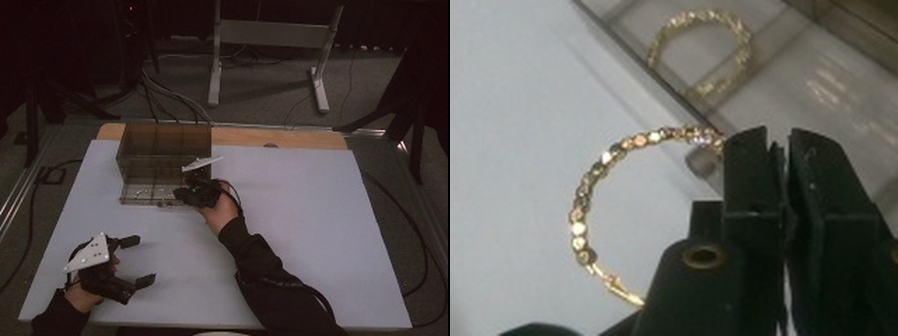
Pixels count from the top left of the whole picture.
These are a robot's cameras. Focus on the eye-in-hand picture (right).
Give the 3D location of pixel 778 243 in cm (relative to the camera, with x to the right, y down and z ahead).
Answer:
(1.5, 1.1, 7.7)

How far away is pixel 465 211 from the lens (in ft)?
0.695

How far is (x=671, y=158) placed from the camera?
195 millimetres

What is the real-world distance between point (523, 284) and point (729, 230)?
0.130 metres

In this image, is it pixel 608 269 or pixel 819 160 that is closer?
pixel 819 160

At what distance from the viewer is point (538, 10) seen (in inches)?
10.14

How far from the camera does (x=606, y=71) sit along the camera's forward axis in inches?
8.89

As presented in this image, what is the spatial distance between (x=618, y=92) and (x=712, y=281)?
0.160 meters

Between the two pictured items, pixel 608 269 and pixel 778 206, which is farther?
pixel 608 269

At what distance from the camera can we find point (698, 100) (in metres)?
0.200

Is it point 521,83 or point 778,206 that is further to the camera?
point 521,83

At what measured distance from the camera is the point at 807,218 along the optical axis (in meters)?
0.078

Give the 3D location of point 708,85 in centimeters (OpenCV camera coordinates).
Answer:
(1.4, -3.2, 20.3)

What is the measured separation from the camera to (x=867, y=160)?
17.0 cm

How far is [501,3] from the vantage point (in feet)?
0.880

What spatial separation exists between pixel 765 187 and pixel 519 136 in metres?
0.160

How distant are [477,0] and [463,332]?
0.168m
